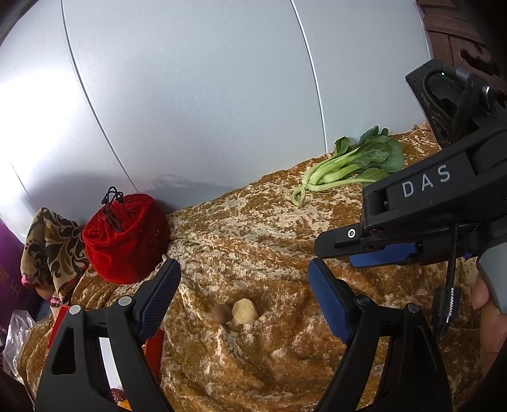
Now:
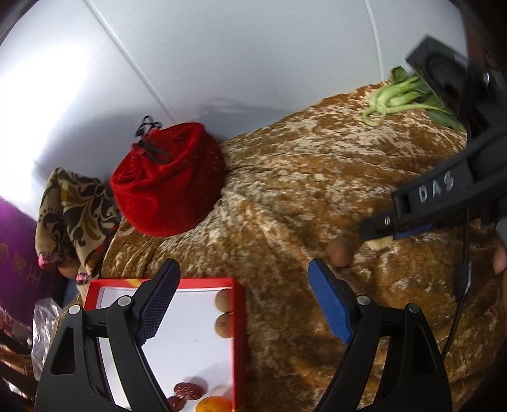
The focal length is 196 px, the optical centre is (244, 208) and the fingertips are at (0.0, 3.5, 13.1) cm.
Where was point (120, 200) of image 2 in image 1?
[88, 250]
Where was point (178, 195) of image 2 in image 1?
[126, 257]
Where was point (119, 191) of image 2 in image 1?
[87, 244]
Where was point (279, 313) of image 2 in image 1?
[181, 353]
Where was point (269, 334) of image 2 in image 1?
[172, 366]
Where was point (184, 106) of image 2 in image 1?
[143, 177]
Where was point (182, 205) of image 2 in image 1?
[129, 265]
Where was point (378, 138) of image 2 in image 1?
[297, 220]
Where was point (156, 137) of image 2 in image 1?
[115, 208]
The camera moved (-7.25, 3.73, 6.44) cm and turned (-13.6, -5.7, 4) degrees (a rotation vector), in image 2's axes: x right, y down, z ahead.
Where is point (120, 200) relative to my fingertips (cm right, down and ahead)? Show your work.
In image 1: (88, 250)
Lens distortion: too large to triangulate
Depth by eye ≈ 22.3 cm
Right of the camera ≈ -16.3 cm
Down from the camera ≈ -1.0 cm
From the fingertips = (right, down, depth) - fingertips = (-16.3, -1.0, 22.3) - (0.0, 3.5, 13.1) = (-16.3, -4.5, 9.2) cm
Is that point where the fingertips would close? no
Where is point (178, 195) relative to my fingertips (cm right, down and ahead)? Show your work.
In image 1: (126, 257)
Lens distortion: too large to triangulate
Depth by eye ≈ 20.8 cm
Right of the camera ≈ -7.3 cm
Down from the camera ≈ -1.4 cm
From the fingertips = (right, down, depth) - fingertips = (-7.3, -1.4, 20.8) - (0.0, 3.5, 13.1) = (-7.3, -4.9, 7.7) cm
Is that point where the fingertips would close? no
